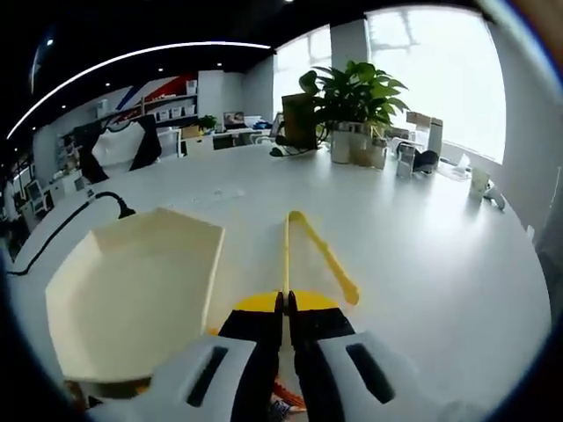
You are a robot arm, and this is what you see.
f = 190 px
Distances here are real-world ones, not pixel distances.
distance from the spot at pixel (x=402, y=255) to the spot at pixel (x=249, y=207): 21cm
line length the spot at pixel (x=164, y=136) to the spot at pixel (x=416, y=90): 287cm
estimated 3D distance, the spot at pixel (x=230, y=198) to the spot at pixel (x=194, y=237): 14cm
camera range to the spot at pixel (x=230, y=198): 29cm
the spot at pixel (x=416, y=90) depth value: 133cm
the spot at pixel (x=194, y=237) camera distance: 16cm
